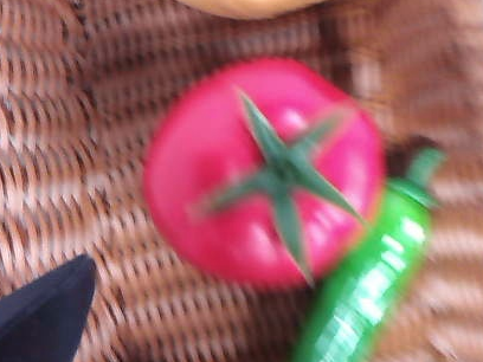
**Question:** Counting pixel rows from the top of the image, which of the basket weave or the tomato at [206, 154] has the lower row index?
Options: the basket weave | the tomato
**Answer:** the basket weave

**Question:** If the basket weave were shoved to the left across the picture, would it head toward the middle or the edge?
Options: the edge | the middle
**Answer:** the edge

**Question:** If someone crossed the basket weave over to the gripper's opposite side, would it move right or left as seen by the camera?
Options: right | left
**Answer:** right

